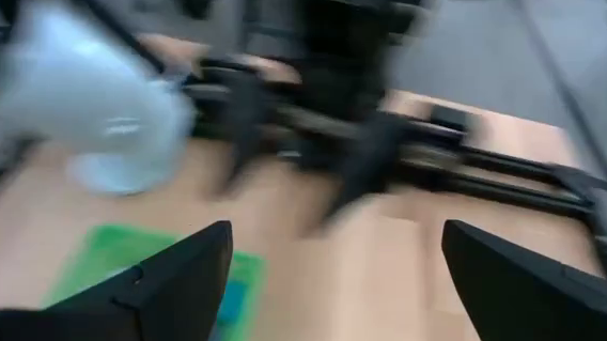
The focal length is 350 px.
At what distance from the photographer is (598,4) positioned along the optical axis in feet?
9.440

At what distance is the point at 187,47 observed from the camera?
1.822 ft

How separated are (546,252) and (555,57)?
2.499 m

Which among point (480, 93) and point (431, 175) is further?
point (480, 93)

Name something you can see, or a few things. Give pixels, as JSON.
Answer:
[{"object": "tray", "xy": [98, 275]}]

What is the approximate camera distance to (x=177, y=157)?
42.0 centimetres

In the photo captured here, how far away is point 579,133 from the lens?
6.170ft

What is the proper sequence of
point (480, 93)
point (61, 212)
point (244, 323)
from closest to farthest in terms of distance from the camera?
1. point (244, 323)
2. point (61, 212)
3. point (480, 93)

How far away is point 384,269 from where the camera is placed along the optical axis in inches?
14.93

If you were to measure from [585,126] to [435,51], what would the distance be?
0.941 meters

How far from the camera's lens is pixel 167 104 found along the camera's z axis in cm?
36.2

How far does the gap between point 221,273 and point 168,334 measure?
0.028m

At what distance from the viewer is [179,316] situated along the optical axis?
0.073 meters

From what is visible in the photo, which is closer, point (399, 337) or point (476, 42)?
point (399, 337)

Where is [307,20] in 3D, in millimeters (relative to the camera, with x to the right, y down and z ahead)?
(2, -86, 201)

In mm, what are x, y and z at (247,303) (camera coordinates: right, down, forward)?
(-54, 127, 332)

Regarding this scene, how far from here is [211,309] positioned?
0.294ft

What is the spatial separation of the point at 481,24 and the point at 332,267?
260.3 centimetres
